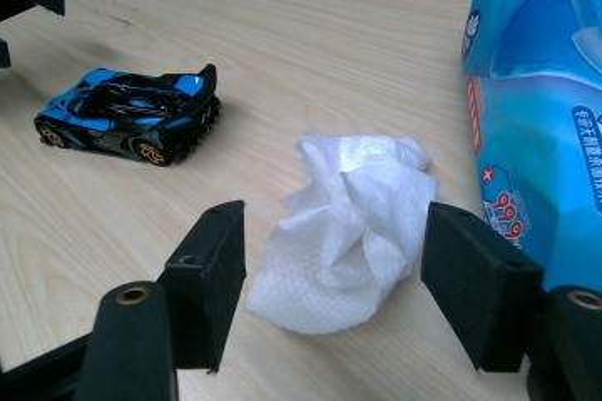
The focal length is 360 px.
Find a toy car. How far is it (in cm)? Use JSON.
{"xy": [137, 117], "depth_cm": 22.8}
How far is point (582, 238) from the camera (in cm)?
10.8
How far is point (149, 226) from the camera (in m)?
0.204
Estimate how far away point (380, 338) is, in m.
0.146
